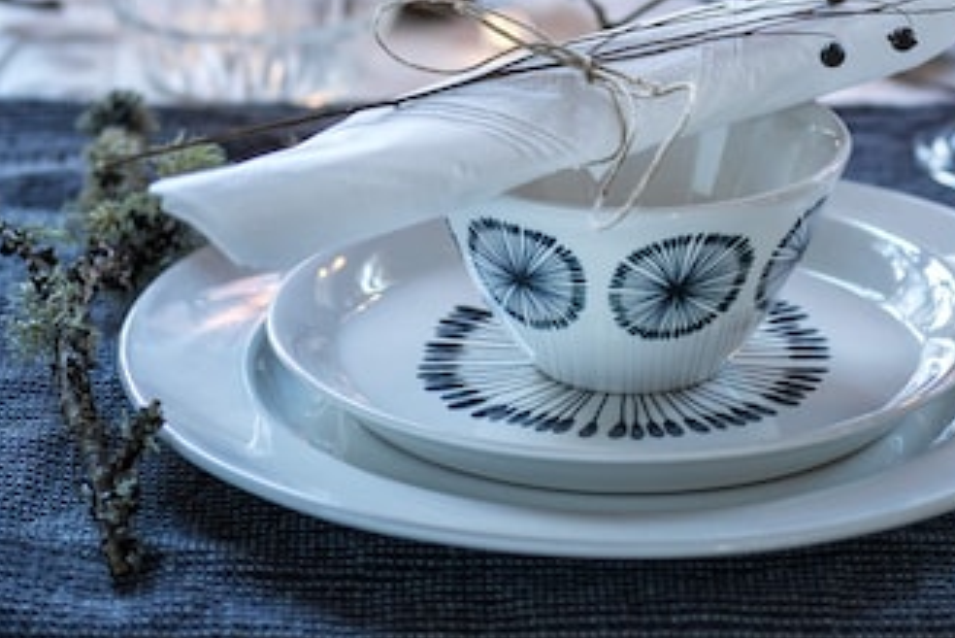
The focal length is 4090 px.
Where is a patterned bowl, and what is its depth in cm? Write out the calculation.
Pixel: (656, 251)
Opposite edges: (502, 321), (848, 155)
Size in the image = √((848 - 502)² + (321 - 155)²) = 384 px
Actual size ≈ 10.0 cm
Distance from the camera = focal length × actual size / size in the image = 4090 × 10.0 / 384 = 106.5 cm
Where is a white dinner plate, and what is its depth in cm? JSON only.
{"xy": [802, 508], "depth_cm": 102.3}
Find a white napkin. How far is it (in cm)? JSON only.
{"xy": [580, 109], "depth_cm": 105.6}
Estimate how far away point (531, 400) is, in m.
1.074
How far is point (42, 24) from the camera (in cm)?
148.2
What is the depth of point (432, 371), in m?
1.088
